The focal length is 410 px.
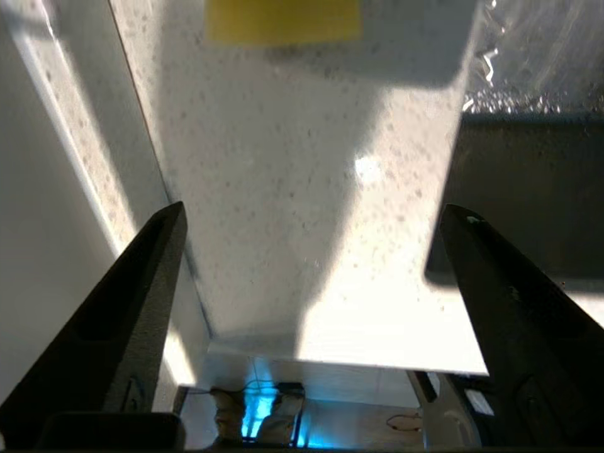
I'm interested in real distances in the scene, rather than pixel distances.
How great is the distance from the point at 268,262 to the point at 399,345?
12.7cm

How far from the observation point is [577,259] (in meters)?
0.281

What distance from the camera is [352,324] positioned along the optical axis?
32.7 centimetres

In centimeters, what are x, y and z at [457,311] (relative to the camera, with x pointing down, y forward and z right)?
(6.3, 30.5, 11.5)

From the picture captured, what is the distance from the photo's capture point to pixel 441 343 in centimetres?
32.2

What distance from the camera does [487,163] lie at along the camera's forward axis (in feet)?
1.119

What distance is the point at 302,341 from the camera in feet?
1.112

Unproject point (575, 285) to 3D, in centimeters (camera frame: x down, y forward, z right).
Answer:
(3.9, 27.1, 17.8)

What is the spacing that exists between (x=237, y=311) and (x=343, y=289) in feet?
0.284

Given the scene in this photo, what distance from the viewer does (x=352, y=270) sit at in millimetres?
295

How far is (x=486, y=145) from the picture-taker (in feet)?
1.169

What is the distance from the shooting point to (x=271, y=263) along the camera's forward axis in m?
0.300

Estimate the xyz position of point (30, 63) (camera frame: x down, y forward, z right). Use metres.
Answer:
(-0.084, 0.205, -0.140)

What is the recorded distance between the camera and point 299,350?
0.341 metres
